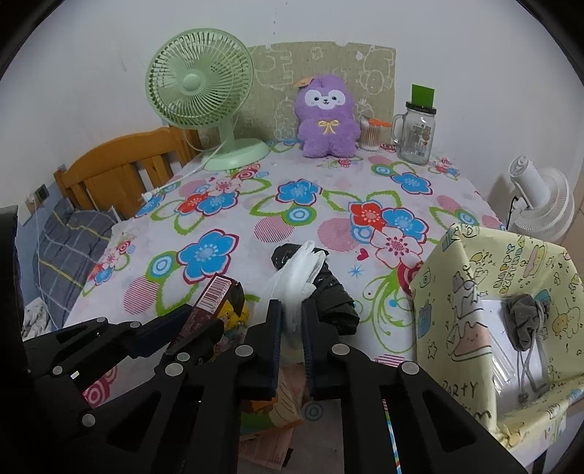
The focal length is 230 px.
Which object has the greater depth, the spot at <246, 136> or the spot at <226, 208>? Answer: The spot at <246, 136>.
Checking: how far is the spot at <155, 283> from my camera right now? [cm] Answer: 24.6cm.
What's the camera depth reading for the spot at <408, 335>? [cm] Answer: 17.8cm.
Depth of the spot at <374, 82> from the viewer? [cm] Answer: 42.2cm.
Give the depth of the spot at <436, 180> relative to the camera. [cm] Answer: 37.7cm.
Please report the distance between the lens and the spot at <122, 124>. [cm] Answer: 52.8cm.
